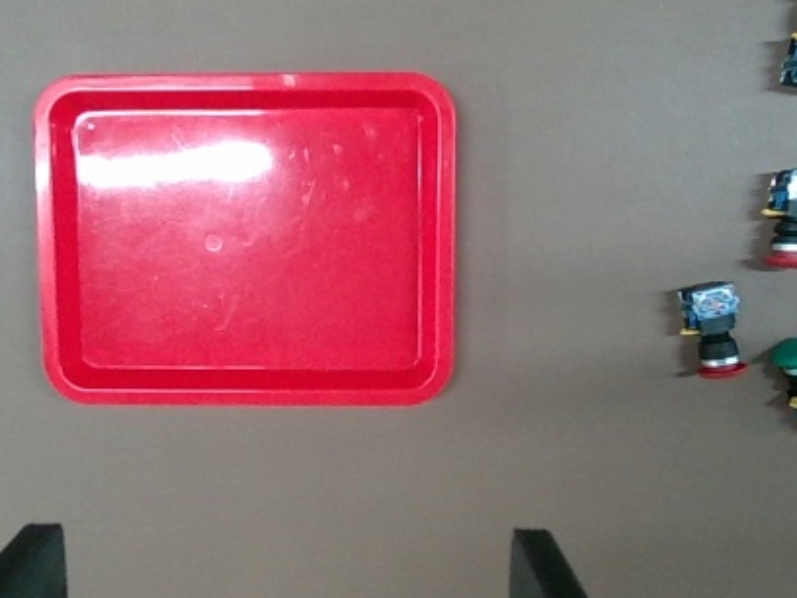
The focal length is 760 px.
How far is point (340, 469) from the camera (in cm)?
65.4
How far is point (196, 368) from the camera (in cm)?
64.3
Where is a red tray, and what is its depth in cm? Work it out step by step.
Position in the image: (247, 380)
Opposite edges: (38, 239), (456, 239)
Apparent span = 456 − 38 = 418 px
Real span ≈ 33.6 cm
Distance = focal length × real span / apparent span = 760 × 33.6 / 418 = 61.1 cm
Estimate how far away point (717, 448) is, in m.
0.650
